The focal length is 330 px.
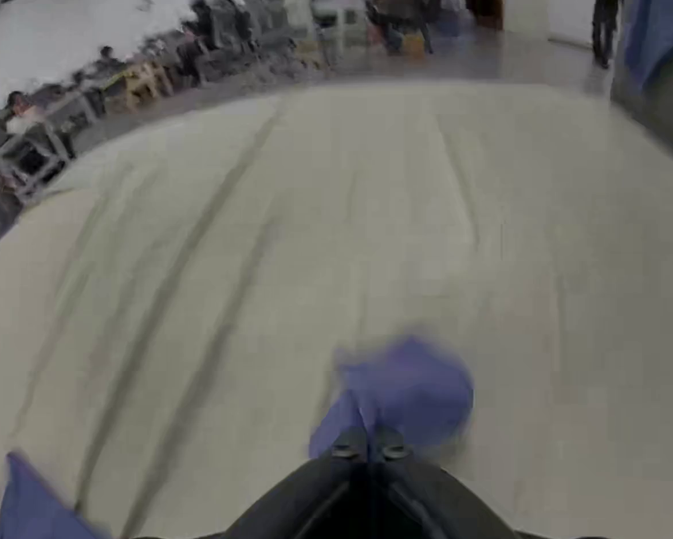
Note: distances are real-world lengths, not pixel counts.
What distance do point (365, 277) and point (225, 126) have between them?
63.8cm

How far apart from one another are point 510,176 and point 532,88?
1.797ft

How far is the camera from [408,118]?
59.2cm

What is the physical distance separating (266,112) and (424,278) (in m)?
0.658

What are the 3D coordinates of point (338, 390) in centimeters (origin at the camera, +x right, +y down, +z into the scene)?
(0.0, 10.0, 25.7)

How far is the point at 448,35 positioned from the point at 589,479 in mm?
5744

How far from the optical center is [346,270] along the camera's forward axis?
343 millimetres

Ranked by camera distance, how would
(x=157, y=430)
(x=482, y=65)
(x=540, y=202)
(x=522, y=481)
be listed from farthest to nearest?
1. (x=482, y=65)
2. (x=540, y=202)
3. (x=157, y=430)
4. (x=522, y=481)

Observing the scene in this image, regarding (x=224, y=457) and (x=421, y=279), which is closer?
(x=224, y=457)

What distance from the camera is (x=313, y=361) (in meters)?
0.279

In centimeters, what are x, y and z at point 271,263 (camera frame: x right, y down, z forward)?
(-7.4, -0.7, 37.1)

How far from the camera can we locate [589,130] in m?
0.510

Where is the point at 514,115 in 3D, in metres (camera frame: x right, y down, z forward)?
(0.361, -0.331, 0.568)

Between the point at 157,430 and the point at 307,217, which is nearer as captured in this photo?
the point at 157,430

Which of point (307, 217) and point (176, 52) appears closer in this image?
point (307, 217)

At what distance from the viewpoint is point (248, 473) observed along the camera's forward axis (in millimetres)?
219

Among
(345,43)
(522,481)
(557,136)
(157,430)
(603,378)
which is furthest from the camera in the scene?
(345,43)

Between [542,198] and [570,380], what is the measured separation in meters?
0.261

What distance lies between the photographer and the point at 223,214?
0.462 metres

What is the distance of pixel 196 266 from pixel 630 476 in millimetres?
506

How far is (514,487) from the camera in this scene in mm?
176

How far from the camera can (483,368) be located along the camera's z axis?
244mm

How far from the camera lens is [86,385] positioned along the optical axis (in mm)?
300
